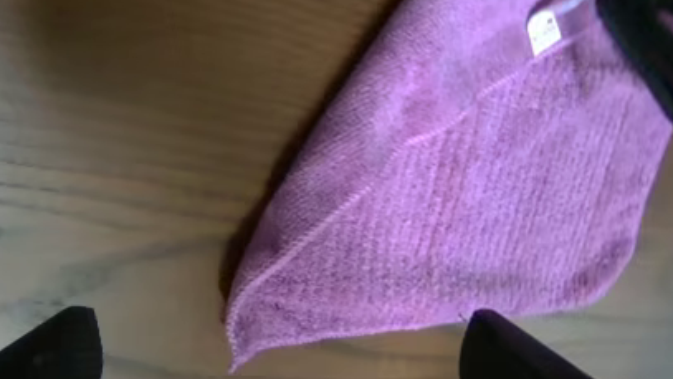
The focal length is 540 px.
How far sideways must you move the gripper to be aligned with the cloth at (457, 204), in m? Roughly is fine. 0.09 m right.
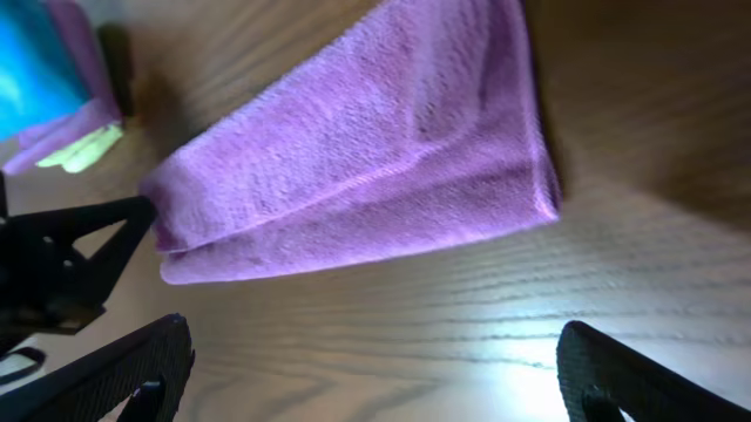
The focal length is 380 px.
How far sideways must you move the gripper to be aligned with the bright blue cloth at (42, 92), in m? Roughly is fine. 0.28 m left.
